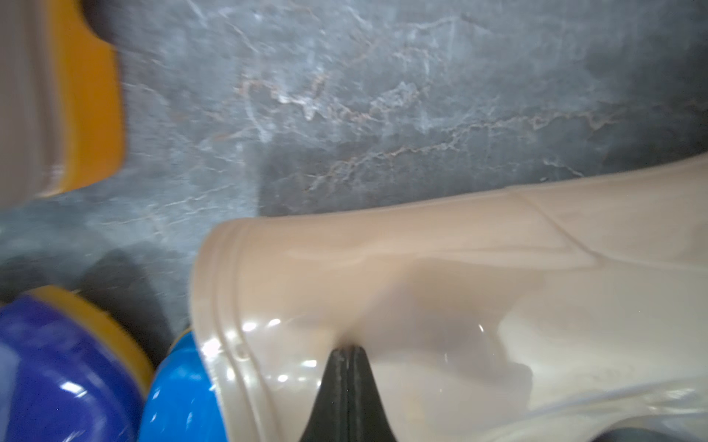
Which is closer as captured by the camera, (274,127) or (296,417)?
(296,417)

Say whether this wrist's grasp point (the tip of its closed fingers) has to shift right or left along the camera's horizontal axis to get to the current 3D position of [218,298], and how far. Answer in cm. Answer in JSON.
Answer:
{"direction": "left", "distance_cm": 4.6}

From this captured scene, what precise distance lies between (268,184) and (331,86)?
0.055 meters

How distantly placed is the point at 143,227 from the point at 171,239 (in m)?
0.017

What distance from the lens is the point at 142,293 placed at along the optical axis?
160mm

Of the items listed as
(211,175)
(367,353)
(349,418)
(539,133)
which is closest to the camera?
(349,418)

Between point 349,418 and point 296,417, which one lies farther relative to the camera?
point 296,417

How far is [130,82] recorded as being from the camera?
0.388ft

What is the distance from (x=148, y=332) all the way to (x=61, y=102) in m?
0.140

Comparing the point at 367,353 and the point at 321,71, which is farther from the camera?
the point at 321,71

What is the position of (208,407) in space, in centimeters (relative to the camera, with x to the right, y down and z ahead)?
(-7.0, 8.8, 12.4)

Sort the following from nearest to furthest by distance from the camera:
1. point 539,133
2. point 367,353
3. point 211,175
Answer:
point 367,353
point 539,133
point 211,175

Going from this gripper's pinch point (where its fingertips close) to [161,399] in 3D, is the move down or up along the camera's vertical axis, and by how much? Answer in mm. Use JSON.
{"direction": "down", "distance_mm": 43}

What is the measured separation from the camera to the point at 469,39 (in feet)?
0.331

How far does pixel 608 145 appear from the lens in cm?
10.7

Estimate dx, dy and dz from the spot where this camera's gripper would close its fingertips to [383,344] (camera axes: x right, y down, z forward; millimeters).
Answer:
(13, -9, -7)

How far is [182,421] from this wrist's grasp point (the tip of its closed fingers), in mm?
109

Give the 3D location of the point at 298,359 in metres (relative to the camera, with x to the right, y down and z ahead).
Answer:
(-0.017, 0.046, 0.087)

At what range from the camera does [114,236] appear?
0.490 ft

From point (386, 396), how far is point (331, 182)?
0.089m

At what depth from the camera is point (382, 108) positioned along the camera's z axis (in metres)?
0.112

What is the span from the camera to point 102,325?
14.0 cm

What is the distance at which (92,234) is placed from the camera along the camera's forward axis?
150 mm

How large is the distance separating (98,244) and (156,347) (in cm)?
7.6

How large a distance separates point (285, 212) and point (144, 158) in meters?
0.079

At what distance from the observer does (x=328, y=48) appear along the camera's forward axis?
0.107 meters

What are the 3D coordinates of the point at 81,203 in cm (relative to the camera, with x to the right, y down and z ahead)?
(-15.5, -0.9, 14.4)
